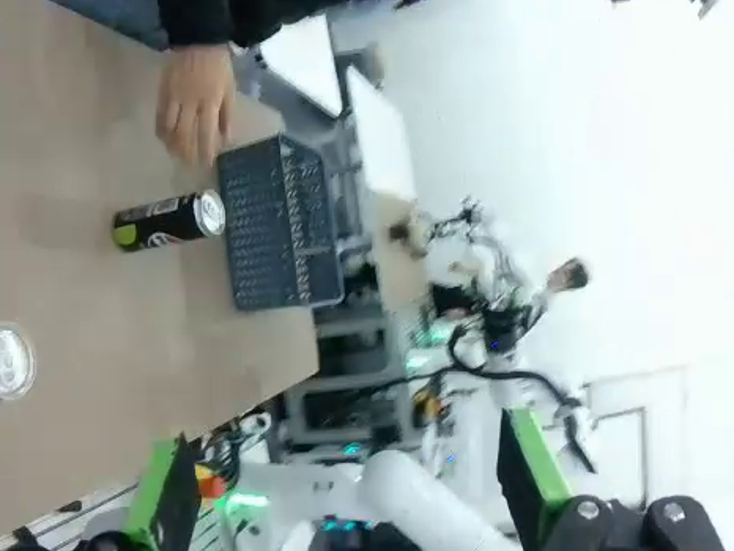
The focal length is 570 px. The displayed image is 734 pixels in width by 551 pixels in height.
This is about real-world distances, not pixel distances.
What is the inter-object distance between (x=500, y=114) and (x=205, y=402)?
4.191m

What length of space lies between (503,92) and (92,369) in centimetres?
443.8

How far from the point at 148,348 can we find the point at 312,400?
96.10 inches

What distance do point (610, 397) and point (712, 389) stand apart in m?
0.890

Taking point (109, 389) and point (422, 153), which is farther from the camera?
point (422, 153)

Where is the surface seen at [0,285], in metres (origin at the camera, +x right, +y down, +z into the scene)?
(-0.363, 0.010, 0.485)

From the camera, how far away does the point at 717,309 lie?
3.988 meters

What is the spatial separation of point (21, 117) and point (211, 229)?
0.266 metres

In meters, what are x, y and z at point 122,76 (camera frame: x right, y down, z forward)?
(-0.341, -0.282, 0.715)

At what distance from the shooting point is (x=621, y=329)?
426.8cm

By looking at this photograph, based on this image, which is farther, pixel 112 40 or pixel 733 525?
pixel 733 525

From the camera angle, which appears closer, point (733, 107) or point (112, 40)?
point (112, 40)

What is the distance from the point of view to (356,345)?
9.854ft

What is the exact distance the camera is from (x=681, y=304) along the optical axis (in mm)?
4096

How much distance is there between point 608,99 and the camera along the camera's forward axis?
165.31 inches

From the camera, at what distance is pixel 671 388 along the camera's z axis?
4130 millimetres

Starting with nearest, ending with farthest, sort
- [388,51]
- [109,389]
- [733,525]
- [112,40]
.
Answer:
[109,389]
[112,40]
[733,525]
[388,51]

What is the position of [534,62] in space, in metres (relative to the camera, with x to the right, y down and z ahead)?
(1.406, -1.761, 4.368)

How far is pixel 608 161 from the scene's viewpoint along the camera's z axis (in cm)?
423.5

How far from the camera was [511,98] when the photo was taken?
14.604 ft

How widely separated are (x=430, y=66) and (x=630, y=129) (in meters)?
1.759

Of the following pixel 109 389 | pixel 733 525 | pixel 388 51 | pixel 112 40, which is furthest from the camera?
pixel 388 51

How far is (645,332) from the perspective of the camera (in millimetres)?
4205
